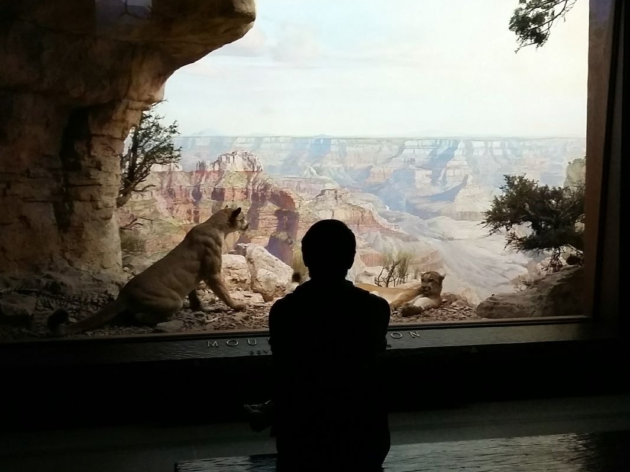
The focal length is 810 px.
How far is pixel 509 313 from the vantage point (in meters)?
6.36

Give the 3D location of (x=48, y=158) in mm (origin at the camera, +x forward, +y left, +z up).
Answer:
(5964, 1954, 569)

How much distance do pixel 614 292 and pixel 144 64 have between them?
3735mm

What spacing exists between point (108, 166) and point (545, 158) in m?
3.35

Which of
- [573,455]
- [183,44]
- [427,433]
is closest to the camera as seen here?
[573,455]

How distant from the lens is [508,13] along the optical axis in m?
6.28

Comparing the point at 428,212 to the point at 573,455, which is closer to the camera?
the point at 573,455

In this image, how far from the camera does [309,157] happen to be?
20.3 feet

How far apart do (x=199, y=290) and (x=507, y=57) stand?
2.98 metres

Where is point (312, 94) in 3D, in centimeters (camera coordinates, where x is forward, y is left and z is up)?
(615, 2, 107)

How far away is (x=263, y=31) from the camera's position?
6.06 metres

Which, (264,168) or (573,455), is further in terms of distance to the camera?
(264,168)

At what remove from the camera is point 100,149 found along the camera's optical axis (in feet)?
19.8

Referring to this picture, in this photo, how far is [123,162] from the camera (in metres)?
5.96

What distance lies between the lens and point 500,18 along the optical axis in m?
6.29

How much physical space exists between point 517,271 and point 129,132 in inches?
125

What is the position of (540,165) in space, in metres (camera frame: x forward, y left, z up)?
(6.38, -1.77, 0.56)

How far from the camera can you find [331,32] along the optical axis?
612cm

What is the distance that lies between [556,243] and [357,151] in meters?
1.73

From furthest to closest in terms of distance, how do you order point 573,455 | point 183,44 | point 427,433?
point 183,44 > point 427,433 > point 573,455

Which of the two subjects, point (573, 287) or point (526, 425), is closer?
point (526, 425)

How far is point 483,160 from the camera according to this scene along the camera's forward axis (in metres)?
6.40

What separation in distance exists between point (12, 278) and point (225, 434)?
1.95 meters
